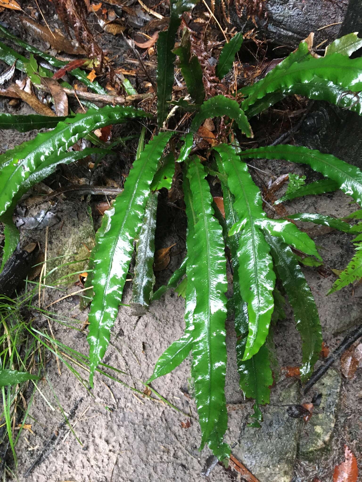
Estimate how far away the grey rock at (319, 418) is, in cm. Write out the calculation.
Edges: (331, 368), (311, 454)
True span ≈ 11.4 cm
Span in the image = √((331 − 311)² + (454 − 368)²) = 88 px
Focal length ≈ 420 px
Depth = focal length × true span ÷ span in the image = 420 × 11.4 ÷ 88 = 54.4 cm
